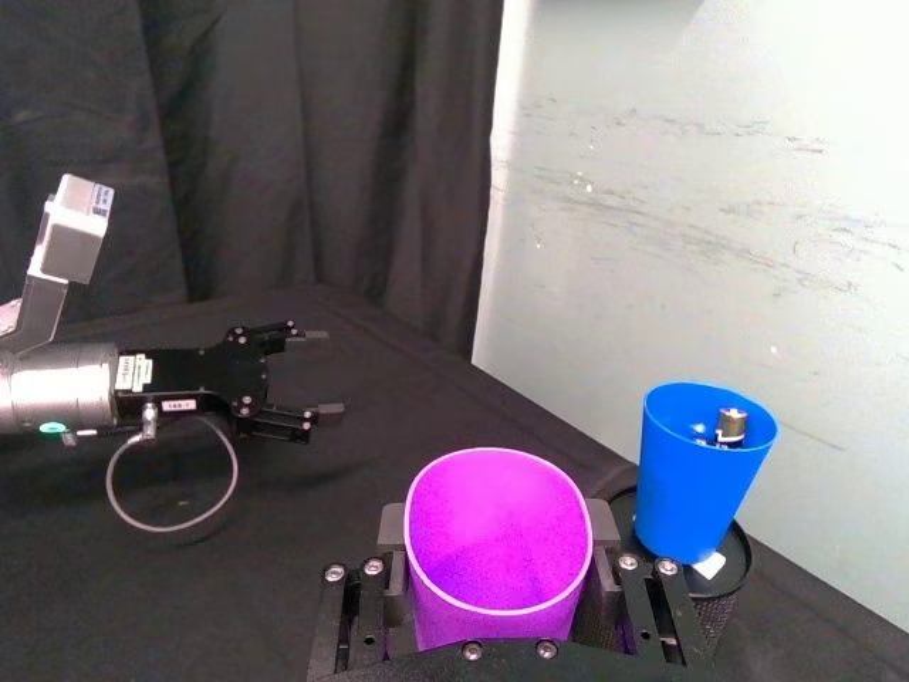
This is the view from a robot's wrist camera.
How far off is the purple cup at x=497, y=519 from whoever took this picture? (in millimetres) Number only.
169
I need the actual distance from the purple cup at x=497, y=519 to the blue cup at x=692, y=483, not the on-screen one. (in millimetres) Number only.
140
